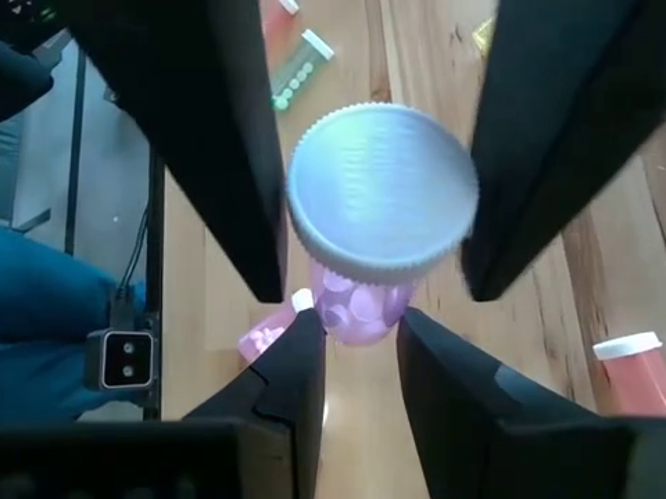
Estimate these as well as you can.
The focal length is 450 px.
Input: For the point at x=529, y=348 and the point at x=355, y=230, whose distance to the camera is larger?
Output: It would be the point at x=529, y=348.
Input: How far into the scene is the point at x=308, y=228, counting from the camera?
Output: 6.2 cm or so.
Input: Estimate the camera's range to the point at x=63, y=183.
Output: I'd say 193.5 cm.
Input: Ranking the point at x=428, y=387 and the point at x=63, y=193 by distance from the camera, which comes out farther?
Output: The more distant is the point at x=63, y=193.
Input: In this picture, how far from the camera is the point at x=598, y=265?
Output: Looks like 23.9 cm.
